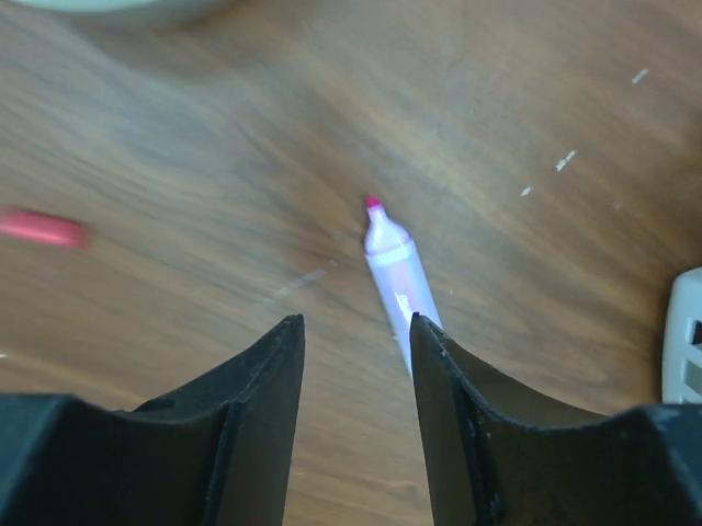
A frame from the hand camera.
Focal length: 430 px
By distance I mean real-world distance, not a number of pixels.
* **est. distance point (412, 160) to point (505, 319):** 96 millimeters
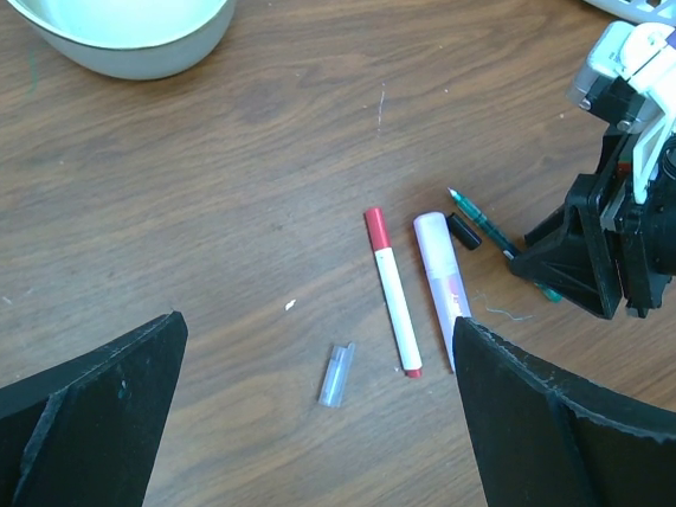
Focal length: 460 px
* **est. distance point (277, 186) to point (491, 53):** 214 millimeters
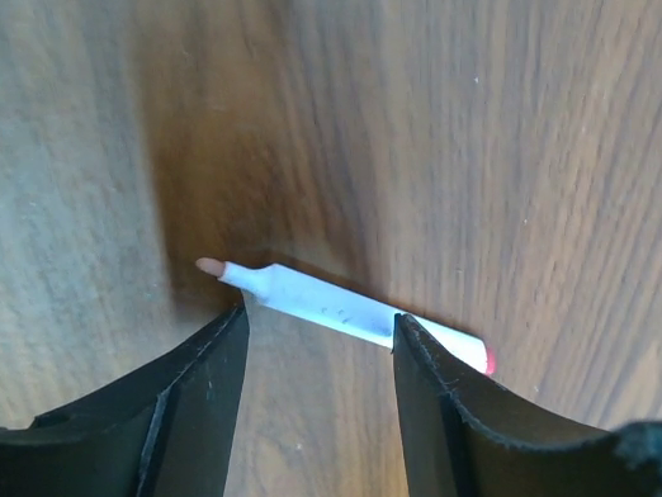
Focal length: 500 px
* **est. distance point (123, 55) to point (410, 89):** 69 millimeters
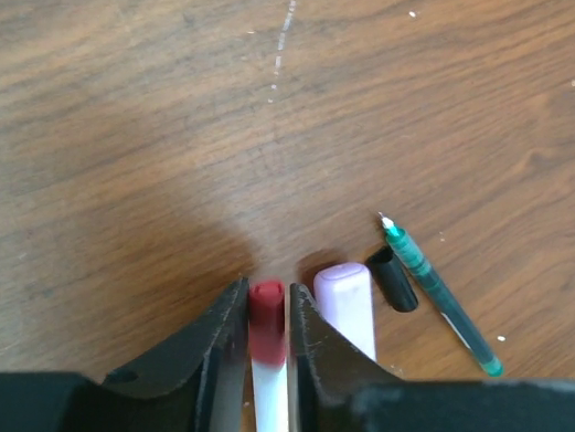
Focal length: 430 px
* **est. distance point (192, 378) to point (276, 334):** 76 millimeters
